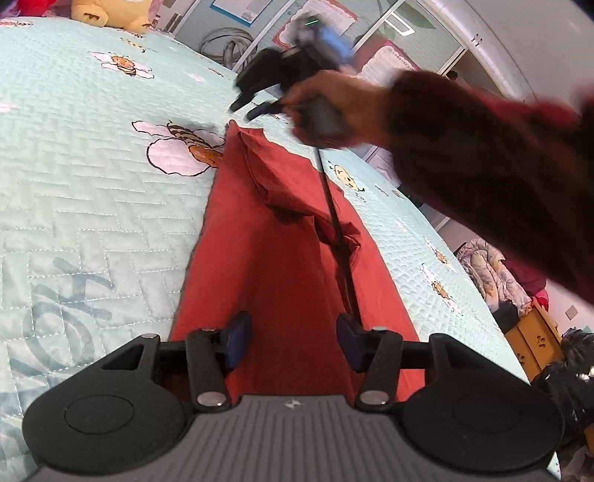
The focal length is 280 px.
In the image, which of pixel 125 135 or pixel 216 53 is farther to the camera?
pixel 216 53

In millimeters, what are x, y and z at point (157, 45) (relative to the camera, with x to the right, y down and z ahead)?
(-467, -710, 663)

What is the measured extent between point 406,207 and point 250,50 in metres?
1.734

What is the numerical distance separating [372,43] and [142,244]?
92.84 inches

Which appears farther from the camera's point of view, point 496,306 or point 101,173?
point 496,306

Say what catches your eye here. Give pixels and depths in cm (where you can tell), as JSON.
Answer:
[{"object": "wooden cabinet", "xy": [534, 341]}, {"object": "red garment", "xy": [282, 260]}, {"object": "black bag", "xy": [571, 370]}, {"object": "mint quilted bedspread", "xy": [92, 185], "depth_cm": 14.3}]

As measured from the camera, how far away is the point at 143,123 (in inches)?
9.61

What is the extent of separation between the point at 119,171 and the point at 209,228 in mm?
85

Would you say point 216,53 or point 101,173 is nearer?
point 101,173

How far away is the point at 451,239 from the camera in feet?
8.073

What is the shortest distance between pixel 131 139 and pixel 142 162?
0.041m

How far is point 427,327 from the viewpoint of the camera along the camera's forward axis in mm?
337

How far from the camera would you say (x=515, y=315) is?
110.1 centimetres

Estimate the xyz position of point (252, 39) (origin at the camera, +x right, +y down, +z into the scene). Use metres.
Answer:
(-0.314, -1.663, 1.675)

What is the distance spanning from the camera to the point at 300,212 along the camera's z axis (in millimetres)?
279

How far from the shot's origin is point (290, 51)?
0.255 m

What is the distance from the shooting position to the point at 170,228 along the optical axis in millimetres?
169

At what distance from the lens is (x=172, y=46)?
82.1 centimetres
